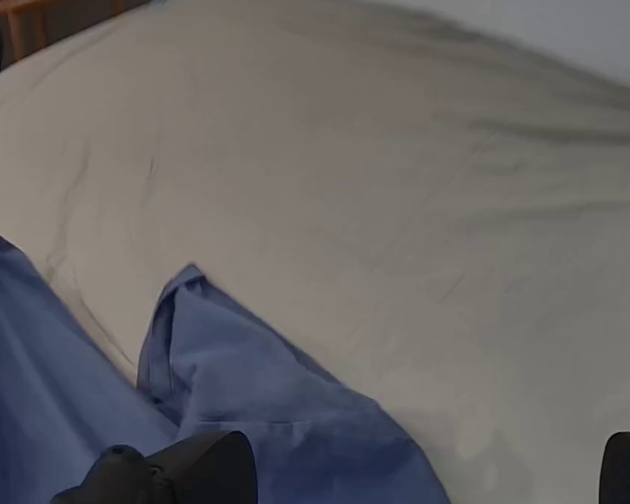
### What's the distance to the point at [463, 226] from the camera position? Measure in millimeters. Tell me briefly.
Roughly 421 mm from the viewpoint.

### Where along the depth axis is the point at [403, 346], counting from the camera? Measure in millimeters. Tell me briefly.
It's roughly 327 mm from the lens.

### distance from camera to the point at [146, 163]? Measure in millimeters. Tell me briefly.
Close to 505 mm.

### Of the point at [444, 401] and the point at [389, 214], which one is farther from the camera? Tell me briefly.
The point at [389, 214], it's more distant.

